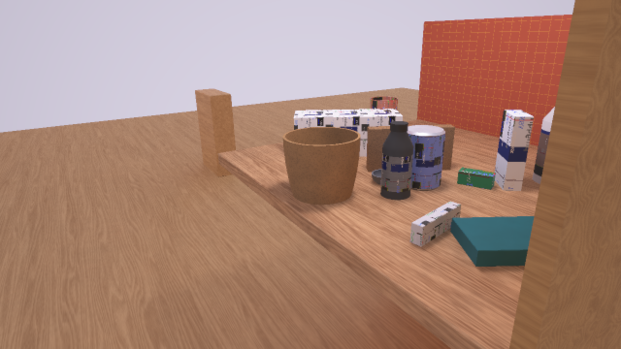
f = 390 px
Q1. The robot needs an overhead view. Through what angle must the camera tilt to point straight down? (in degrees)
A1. 70

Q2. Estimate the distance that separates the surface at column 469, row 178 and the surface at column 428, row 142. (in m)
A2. 0.122

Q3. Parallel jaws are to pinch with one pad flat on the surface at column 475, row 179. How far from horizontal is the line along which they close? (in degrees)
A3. 0

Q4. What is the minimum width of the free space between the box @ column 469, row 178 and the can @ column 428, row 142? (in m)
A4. 0.034

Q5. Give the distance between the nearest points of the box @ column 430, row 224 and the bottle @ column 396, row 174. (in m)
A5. 0.096

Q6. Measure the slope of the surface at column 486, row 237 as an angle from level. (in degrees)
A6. 0

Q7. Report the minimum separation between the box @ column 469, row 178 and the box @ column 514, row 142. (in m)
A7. 0.010

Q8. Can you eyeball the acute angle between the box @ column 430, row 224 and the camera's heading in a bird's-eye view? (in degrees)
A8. 48

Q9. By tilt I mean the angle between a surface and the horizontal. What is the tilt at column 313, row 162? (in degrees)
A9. 86

